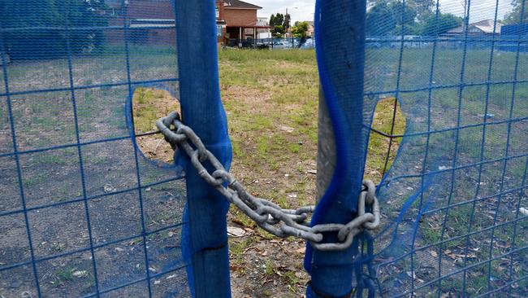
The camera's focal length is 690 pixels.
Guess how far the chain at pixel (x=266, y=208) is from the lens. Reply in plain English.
Its depth is about 967mm.
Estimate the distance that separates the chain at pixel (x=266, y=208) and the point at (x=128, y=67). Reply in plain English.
My estimate is 278mm.
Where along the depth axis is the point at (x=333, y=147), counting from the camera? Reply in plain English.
967mm from the camera.
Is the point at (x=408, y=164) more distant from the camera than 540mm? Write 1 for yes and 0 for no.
1
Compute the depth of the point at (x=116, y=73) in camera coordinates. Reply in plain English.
Its depth is about 973mm.
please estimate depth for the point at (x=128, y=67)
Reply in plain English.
Roughly 973mm from the viewpoint.
